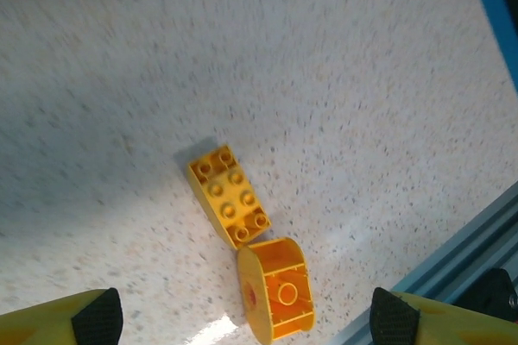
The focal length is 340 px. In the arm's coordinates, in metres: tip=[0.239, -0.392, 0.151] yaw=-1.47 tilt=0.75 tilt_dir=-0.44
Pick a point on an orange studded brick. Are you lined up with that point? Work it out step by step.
Orange studded brick: pixel (230, 194)
Spot straight below the gripper: (156, 267)
Gap right in the image ≈ 0.041 m
Gap up in the image ≈ 0.047 m
Image right, in the arm's axes = (cos(yaw), sin(yaw)) = (cos(-1.47), sin(-1.47)) = (0.101, -0.995)
Image up, in the arm's axes = (-sin(yaw), cos(yaw)) = (0.995, 0.101)
Move = gap right × image right + gap up × image up = 0.041 × (0.101, -0.995) + 0.047 × (0.995, 0.101) = (0.051, -0.036) m
Target = tip + move = (0.239, -0.392) + (0.051, -0.036) = (0.290, -0.428) m
Length of the move = √(0.051² + (-0.036)²) = 0.062 m
Lined up (within 0.02 m)? 0.062 ≥ 0.02, so no
